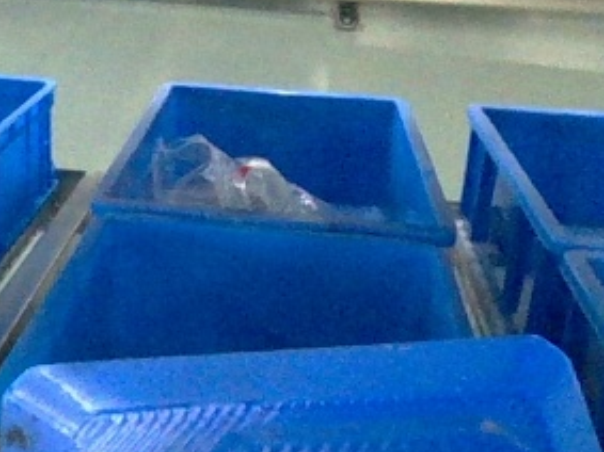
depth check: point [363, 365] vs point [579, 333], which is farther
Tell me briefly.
point [579, 333]
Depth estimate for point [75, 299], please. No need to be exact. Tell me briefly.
Close to 67 cm.
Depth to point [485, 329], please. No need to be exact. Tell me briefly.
Around 76 cm.
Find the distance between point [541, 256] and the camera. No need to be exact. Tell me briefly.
Somewhere near 88 cm.
